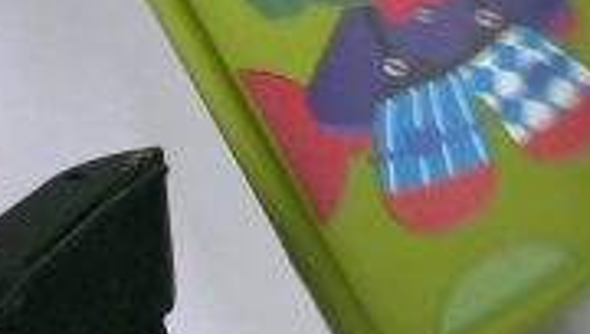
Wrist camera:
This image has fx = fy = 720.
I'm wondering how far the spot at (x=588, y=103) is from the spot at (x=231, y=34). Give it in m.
0.062 meters.
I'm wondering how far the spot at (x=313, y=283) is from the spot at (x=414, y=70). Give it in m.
0.039 meters.
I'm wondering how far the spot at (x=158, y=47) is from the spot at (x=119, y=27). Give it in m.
0.014 meters.
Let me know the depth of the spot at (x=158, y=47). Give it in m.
0.211 meters.
